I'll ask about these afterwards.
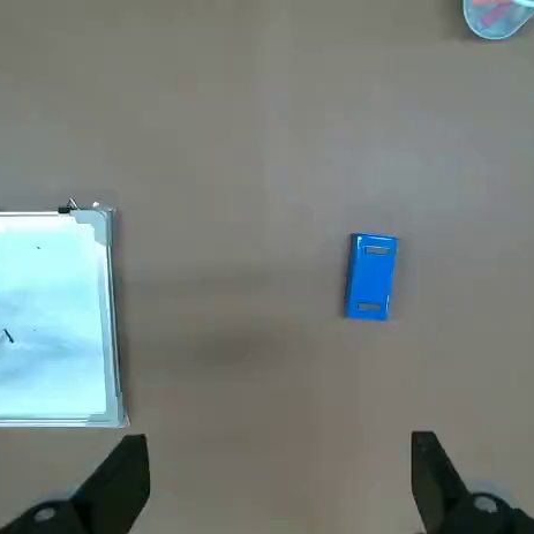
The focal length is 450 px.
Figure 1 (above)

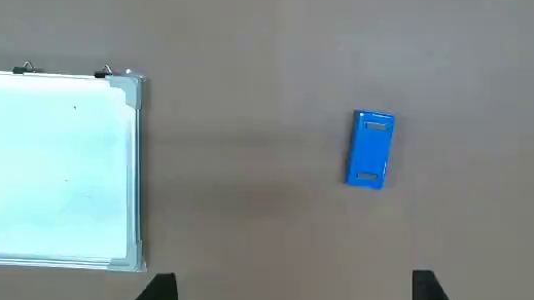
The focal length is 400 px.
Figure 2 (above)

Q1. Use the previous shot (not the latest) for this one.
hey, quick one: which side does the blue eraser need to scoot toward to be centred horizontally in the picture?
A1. left

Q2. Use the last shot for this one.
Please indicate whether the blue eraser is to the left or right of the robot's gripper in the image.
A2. right

